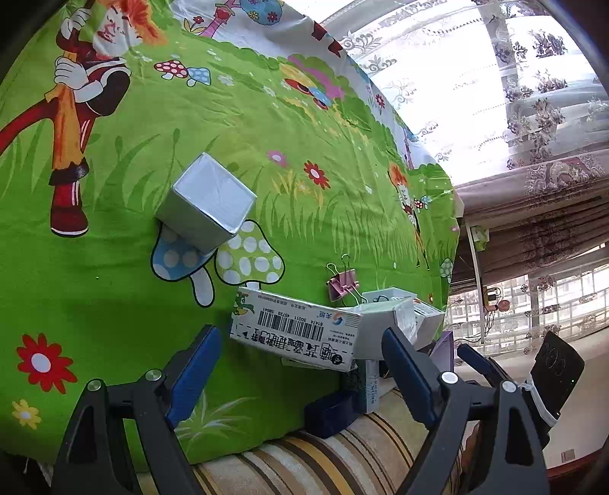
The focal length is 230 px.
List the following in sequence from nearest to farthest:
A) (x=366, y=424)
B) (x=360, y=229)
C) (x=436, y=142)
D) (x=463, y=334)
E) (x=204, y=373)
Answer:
(x=204, y=373)
(x=366, y=424)
(x=360, y=229)
(x=436, y=142)
(x=463, y=334)

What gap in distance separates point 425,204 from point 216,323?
0.60m

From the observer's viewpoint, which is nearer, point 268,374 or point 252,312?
point 252,312

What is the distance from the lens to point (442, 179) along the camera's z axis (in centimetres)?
55.3

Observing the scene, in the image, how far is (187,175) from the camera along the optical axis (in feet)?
0.34

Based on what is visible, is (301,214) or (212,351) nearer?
(212,351)

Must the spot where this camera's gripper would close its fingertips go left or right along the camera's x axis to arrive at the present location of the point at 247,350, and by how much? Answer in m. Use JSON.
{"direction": "left", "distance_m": 0.035}

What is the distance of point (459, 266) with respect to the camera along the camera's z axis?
1499 mm

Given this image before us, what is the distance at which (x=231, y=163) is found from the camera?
17.3 cm

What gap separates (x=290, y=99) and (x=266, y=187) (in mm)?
172

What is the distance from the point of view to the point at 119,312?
3.81 inches

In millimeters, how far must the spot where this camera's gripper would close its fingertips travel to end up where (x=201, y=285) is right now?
64

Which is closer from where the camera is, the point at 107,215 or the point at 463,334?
the point at 107,215

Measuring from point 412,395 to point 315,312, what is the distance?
0.07 meters

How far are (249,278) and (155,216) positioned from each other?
0.08 m

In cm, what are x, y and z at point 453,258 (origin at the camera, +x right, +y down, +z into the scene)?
(41.0, -1.3, 53.2)

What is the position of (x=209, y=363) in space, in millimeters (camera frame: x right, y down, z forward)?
(-41, 45, 94)

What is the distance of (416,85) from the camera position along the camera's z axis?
47.1 cm

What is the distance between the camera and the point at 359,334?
0.14 meters

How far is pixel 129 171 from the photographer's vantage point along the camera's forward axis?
0.370ft

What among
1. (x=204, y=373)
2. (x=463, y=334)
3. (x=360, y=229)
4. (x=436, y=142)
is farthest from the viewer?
(x=463, y=334)

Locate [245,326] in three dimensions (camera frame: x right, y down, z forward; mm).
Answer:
(-31, 36, 129)

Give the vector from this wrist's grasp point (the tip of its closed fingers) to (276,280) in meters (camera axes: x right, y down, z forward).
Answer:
(-0.018, -0.022, 0.050)

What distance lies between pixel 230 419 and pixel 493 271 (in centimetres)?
191.3

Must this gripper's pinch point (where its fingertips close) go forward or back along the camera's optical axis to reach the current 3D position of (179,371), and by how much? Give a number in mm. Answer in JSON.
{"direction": "back", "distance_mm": 57}

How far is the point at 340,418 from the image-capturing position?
16.7 centimetres

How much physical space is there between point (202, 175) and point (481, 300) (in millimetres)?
1271
